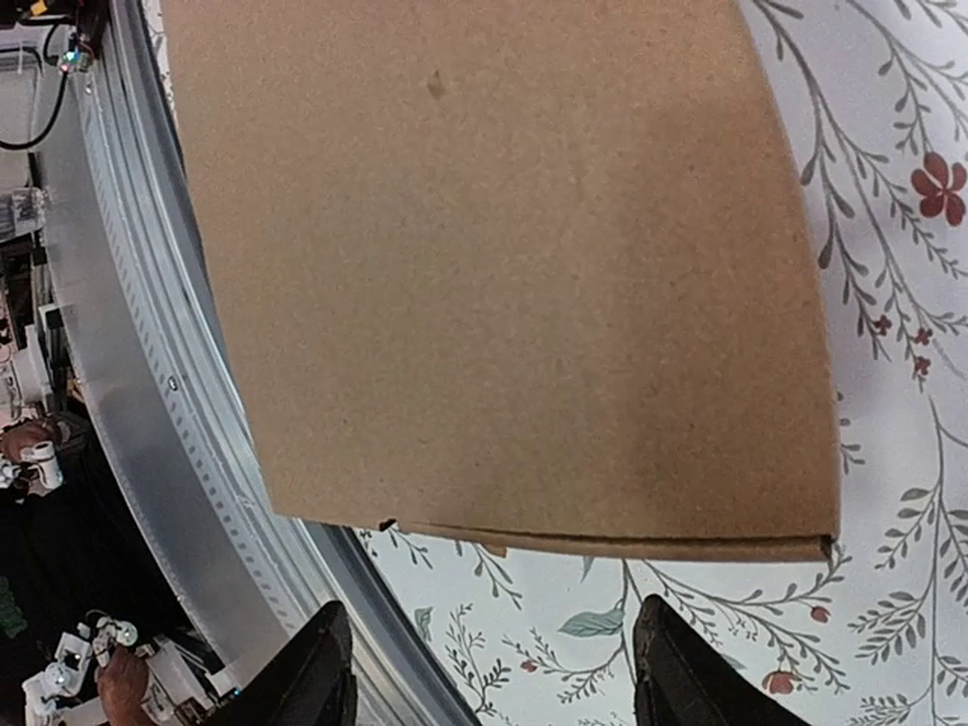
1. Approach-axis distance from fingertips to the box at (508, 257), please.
1.4 centimetres more.
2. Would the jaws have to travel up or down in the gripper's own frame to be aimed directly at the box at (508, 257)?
Shift up.
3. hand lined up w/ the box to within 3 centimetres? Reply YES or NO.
NO.
